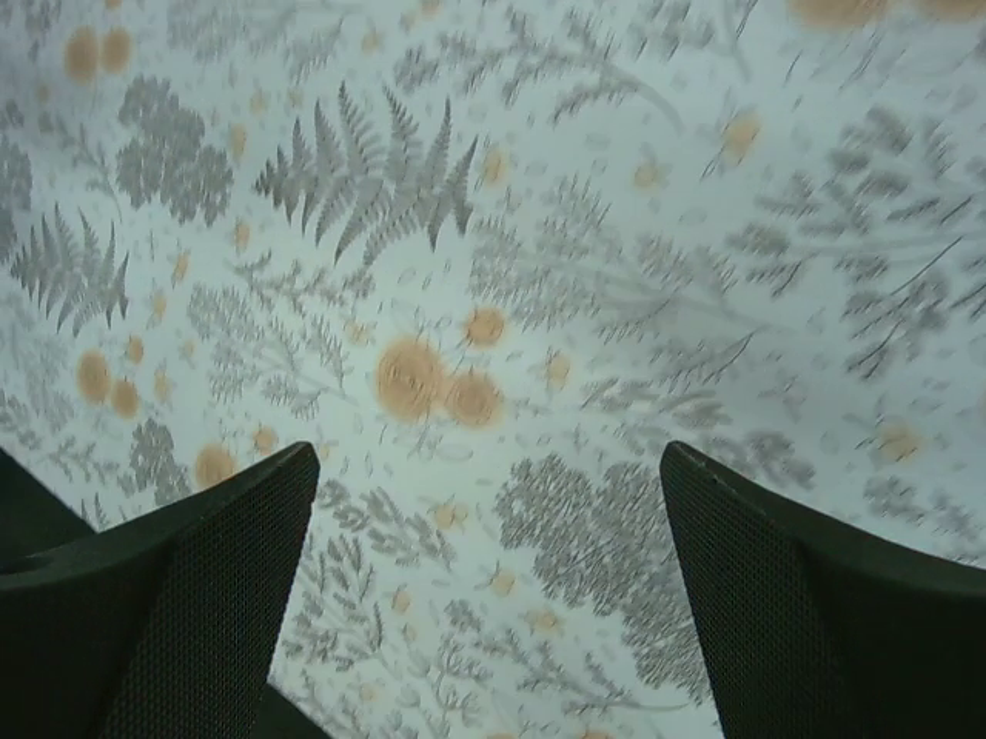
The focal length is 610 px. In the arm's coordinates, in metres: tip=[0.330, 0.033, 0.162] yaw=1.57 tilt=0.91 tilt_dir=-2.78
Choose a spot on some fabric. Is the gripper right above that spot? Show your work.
Fabric: pixel (484, 247)
Where the gripper would land: (627, 404)
Error right in the picture ≈ -0.074 m
Error up in the picture ≈ 0.079 m
Picture right, in the arm's axes = (cos(yaw), sin(yaw)) = (cos(1.57), sin(1.57)) = (0.001, 1.000)
Picture up, in the arm's axes = (-sin(yaw), cos(yaw)) = (-1.000, 0.001)
Move = error right × picture right + error up × picture up = -0.074 × (0.001, 1.000) + 0.079 × (-1.000, 0.001) = (-0.079, -0.074) m
New position = tip + move = (0.330, 0.033) + (-0.079, -0.074) = (0.251, -0.041) m
Length of the move = √((-0.079)² + (-0.074)²) = 0.108 m
Lined up (within 0.02 m)? 0.108 ≥ 0.02, so no
